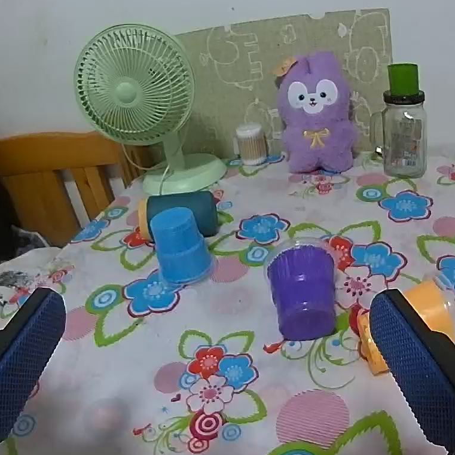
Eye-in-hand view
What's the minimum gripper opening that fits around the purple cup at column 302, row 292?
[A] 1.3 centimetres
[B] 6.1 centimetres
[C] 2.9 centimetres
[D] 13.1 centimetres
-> [B] 6.1 centimetres
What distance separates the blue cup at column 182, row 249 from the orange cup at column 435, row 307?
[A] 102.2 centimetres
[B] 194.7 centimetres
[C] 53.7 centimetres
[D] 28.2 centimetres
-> [D] 28.2 centimetres
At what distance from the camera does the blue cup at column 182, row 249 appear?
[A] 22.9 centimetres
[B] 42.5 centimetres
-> [B] 42.5 centimetres
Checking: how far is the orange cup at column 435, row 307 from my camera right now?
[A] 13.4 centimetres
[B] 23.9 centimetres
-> [B] 23.9 centimetres
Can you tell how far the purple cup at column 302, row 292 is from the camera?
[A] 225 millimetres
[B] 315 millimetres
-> [B] 315 millimetres
